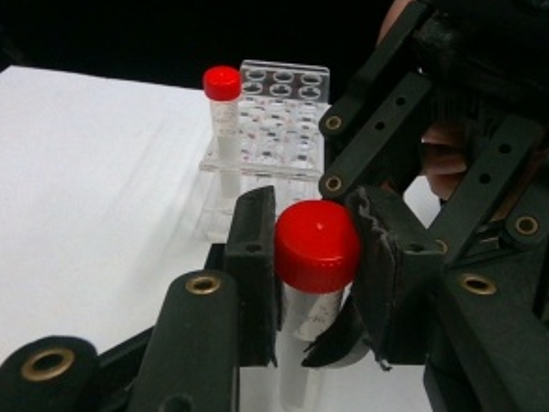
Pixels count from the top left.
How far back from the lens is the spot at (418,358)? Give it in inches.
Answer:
I'd estimate 3.1 inches.
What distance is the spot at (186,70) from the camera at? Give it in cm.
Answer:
Its depth is about 102.7 centimetres.
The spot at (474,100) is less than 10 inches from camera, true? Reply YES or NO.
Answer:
YES.
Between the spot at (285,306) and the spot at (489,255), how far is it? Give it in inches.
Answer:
Just about 2.2 inches.
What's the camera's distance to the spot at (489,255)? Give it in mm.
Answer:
About 106 millimetres.
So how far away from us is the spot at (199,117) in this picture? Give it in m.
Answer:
About 0.436 metres from the camera.
